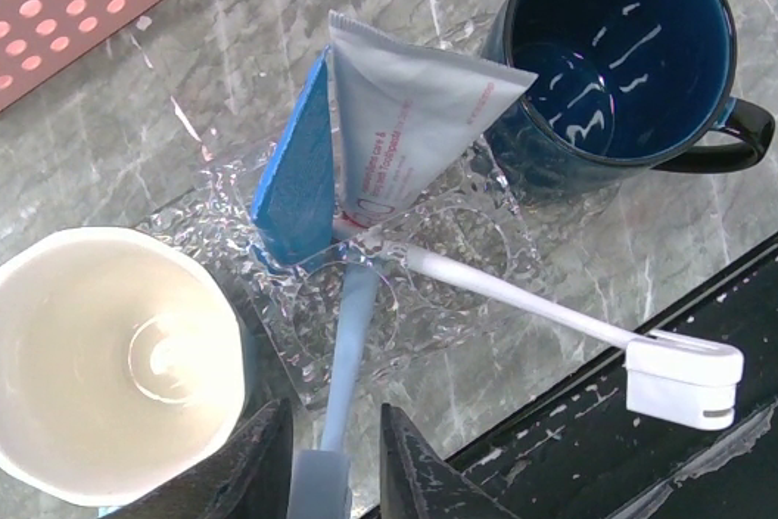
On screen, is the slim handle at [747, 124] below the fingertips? no
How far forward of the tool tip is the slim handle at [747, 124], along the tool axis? 13.8 cm
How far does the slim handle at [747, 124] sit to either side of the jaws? right by 15.3 cm
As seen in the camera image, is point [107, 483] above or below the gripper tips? below
